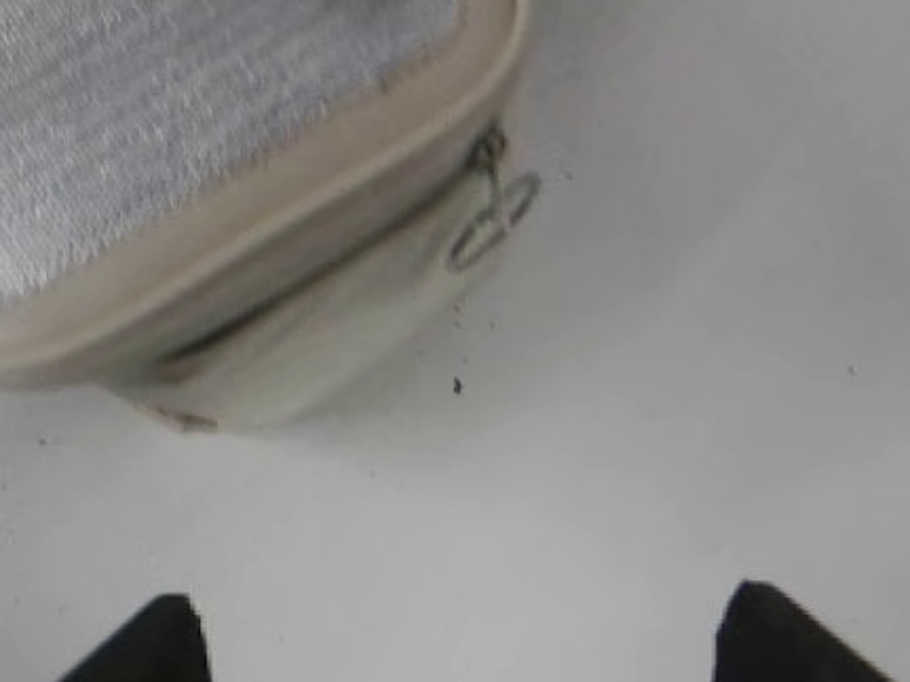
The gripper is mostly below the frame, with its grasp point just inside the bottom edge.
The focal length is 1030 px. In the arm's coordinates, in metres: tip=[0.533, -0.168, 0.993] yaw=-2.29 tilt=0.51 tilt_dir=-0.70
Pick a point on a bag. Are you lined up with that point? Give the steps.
Bag: pixel (191, 201)
Spot straight below the gripper: (460, 593)
Gap right in the picture: about -0.052 m
Gap up in the picture: about 0.082 m
Picture right, in the arm's axes = (cos(yaw), sin(yaw)) = (cos(-2.29), sin(-2.29)) = (-0.659, -0.752)
Picture up, in the arm's axes = (-sin(yaw), cos(yaw)) = (0.752, -0.659)
Move = gap right * picture right + gap up * picture up = -0.052 * (-0.659, -0.752) + 0.082 * (0.752, -0.659) = (0.096, -0.015) m
New position = tip + move = (0.533, -0.168) + (0.096, -0.015) = (0.629, -0.183) m
Length of the move = sqrt(0.096^2 + (-0.015)^2) = 0.097 m
Lined up (within 0.02 m)? 0.097 >= 0.02, so no
